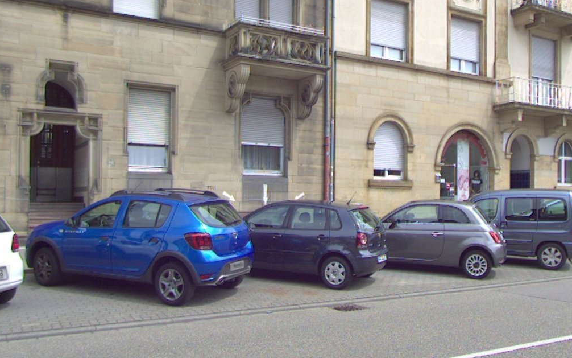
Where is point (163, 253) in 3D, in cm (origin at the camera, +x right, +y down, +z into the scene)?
(-186, 110, 856)

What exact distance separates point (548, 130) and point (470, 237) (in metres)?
13.1

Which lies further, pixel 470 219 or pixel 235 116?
pixel 235 116

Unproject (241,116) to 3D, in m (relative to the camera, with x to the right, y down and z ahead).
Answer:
(-1.23, -1.66, 15.72)

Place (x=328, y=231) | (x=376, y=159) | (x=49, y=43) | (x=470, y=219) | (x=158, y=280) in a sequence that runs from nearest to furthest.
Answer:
(x=158, y=280) → (x=328, y=231) → (x=470, y=219) → (x=49, y=43) → (x=376, y=159)

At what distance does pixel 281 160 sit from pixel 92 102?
5.40 meters

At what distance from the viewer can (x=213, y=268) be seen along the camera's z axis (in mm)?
8276

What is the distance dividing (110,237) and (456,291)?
584 cm

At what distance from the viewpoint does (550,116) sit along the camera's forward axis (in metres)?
21.4

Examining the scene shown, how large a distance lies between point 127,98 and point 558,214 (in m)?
10.6

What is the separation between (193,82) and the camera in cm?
1479

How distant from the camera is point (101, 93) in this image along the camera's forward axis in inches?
536

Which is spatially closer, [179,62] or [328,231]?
[328,231]

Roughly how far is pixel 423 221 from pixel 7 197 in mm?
9133

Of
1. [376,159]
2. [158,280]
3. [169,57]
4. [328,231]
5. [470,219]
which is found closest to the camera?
[158,280]

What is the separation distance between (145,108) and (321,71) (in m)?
5.36

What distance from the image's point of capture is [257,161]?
1654cm

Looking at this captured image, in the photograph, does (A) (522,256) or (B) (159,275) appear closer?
(B) (159,275)

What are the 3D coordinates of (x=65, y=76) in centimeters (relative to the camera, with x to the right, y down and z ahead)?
(-523, -232, 1344)

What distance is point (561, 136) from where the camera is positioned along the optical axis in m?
22.8

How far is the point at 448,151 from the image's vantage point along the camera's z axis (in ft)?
75.5

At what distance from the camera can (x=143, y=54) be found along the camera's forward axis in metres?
14.2

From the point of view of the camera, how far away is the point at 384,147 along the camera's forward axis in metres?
18.1
